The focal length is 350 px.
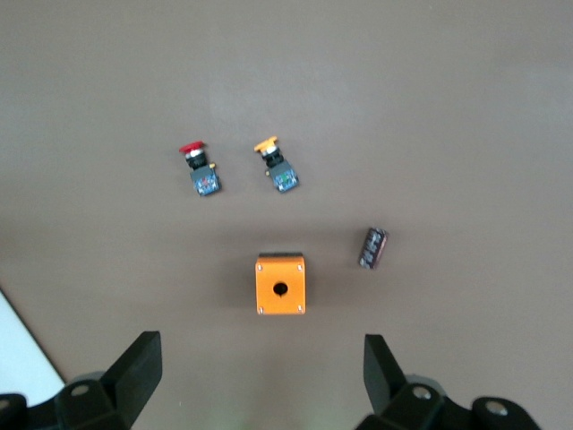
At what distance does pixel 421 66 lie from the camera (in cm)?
52.1

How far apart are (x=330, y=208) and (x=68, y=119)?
0.432 metres

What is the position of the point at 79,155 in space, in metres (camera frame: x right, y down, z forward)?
(-0.330, -0.096, 0.541)

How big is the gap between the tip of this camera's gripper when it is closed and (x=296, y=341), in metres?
0.457

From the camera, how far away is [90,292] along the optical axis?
578mm

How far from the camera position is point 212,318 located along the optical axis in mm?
586

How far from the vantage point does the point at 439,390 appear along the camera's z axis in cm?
10.2

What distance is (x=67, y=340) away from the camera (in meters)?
0.592

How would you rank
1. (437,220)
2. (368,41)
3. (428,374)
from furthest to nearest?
(428,374) > (437,220) > (368,41)

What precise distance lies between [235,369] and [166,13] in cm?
58.1

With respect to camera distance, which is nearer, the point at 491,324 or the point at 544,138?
the point at 544,138

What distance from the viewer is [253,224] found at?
1.836 feet

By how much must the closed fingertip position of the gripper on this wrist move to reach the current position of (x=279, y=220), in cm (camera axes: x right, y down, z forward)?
(-0.4, -5.3, 39.5)

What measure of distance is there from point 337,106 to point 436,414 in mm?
489

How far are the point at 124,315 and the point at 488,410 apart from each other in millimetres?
604

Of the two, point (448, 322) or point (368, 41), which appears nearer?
point (368, 41)

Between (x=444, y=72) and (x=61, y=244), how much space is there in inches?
26.22

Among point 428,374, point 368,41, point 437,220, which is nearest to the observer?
point 368,41

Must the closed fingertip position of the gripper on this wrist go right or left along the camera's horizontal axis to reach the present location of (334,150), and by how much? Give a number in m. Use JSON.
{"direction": "right", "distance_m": 0.082}

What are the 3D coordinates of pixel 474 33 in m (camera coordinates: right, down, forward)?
(0.279, -0.273, 0.513)

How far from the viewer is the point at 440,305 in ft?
1.913

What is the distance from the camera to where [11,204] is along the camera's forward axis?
55.3 centimetres

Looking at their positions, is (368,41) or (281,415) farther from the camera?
(281,415)

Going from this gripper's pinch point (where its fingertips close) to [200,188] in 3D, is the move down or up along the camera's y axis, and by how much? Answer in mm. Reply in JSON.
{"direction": "up", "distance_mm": 102}

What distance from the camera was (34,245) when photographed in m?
0.564

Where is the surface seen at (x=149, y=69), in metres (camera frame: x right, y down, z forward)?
(-0.211, -0.222, 0.520)

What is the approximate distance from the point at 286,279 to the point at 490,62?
44.8cm
